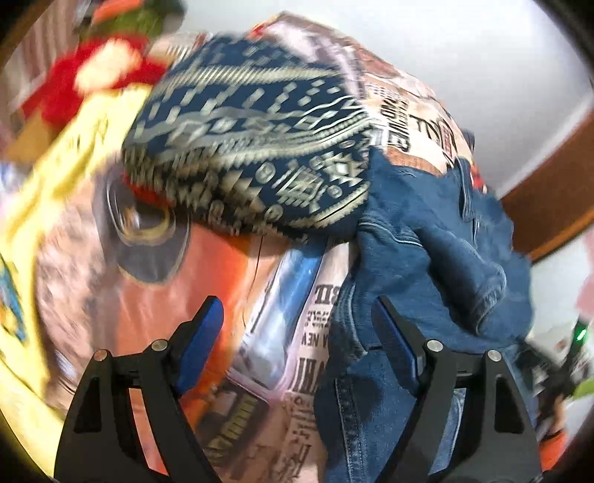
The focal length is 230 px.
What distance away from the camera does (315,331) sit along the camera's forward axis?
0.570 ft

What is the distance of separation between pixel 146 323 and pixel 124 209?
0.364 feet

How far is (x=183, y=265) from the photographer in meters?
0.18

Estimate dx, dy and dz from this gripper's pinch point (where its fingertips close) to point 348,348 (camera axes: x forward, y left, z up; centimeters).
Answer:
(0.8, -3.4, -3.8)

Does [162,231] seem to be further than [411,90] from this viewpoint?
No

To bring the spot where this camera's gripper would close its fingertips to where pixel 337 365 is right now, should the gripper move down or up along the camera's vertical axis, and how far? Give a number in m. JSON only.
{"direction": "down", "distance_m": 0.051}

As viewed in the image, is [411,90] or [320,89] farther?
[411,90]

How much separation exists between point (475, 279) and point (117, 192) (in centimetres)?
32.7

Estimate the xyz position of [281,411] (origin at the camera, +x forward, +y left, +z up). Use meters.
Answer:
(0.138, 0.012, -0.131)

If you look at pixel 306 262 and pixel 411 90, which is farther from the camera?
pixel 411 90

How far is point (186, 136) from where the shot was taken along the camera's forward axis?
126mm

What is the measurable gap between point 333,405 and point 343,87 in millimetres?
301

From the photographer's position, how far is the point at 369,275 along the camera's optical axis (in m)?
0.17

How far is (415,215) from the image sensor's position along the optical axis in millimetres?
218

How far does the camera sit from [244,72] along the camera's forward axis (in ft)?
0.53

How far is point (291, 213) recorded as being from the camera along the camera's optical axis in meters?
0.17

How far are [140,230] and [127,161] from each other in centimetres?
7.0

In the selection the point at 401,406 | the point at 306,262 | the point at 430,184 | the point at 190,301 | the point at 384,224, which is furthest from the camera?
the point at 430,184

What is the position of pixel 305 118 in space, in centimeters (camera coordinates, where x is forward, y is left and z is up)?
(19.5, -0.8, 11.5)

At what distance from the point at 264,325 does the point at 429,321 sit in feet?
0.45

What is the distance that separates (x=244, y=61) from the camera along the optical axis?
0.536ft

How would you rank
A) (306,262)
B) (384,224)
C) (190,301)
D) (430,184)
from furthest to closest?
(430,184), (306,262), (384,224), (190,301)

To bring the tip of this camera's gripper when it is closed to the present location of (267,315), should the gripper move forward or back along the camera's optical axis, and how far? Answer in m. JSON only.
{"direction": "forward", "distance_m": 0.053}

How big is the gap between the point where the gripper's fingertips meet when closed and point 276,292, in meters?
0.07

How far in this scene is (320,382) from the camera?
0.14 m

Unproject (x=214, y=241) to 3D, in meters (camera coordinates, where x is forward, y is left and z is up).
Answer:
(0.201, 0.077, -0.002)

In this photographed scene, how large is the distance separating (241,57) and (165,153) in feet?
0.43
